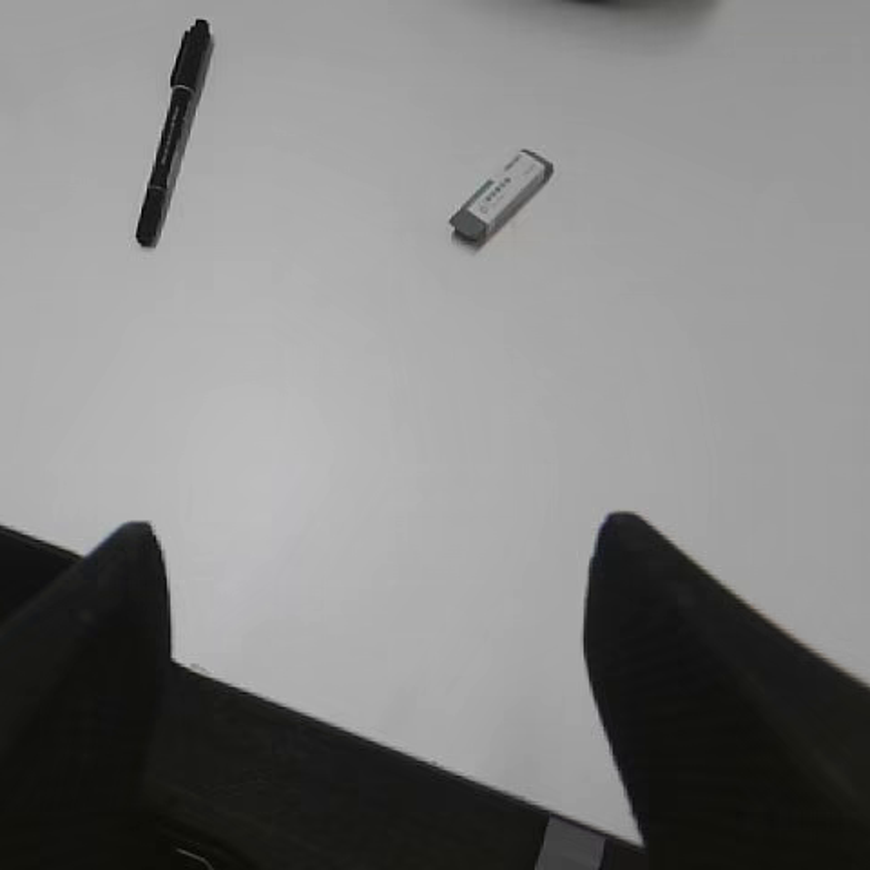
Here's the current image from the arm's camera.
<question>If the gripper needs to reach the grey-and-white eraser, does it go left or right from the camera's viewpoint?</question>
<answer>Right.</answer>
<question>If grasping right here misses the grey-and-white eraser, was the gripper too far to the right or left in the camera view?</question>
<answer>Left.</answer>
